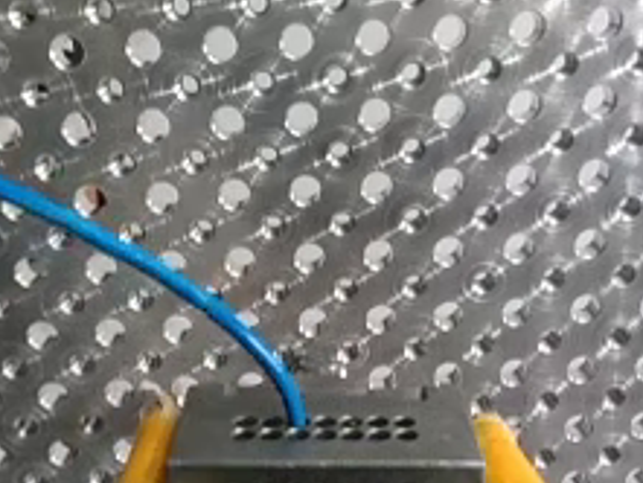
**Question:** I'd like to know the distance between the spot at (71,455) and the spot at (606,385). Answer in millimeters.
**Answer:** Approximately 168 millimetres.

**Question:** I'd like to know the distance between the spot at (522,59) and the spot at (373,135). Answer in millimeters.
**Answer:** Approximately 44 millimetres.

**Question:** I'd like to know the distance between the spot at (321,132) and the spot at (85,391). Answer in millimeters.
**Answer:** Approximately 106 millimetres.

**Question:** depth from camera for the spot at (370,359)
Answer in millimeters.
**Answer:** Approximately 262 millimetres.

**Question:** Tell me the distance from the viewpoint to the spot at (321,132). Answer in millimeters.
**Answer:** Approximately 242 millimetres.

**Question:** What's the range from the camera to the spot at (85,391) (millimeters)?
**Answer:** Approximately 263 millimetres.

